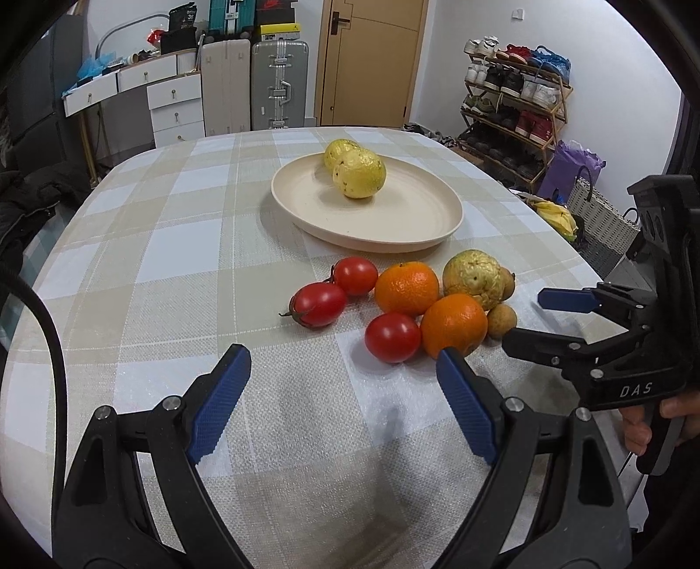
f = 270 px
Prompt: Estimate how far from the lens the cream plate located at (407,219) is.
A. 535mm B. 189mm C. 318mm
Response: C.

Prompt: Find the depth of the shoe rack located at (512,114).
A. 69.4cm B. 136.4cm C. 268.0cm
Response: B.

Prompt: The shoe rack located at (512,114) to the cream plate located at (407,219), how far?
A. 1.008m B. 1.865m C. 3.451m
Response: B.

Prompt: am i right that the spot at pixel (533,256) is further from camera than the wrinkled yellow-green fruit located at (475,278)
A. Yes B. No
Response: A.

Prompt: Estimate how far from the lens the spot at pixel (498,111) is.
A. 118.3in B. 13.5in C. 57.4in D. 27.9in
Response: C.

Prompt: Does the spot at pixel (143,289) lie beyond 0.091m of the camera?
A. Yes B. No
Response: A.

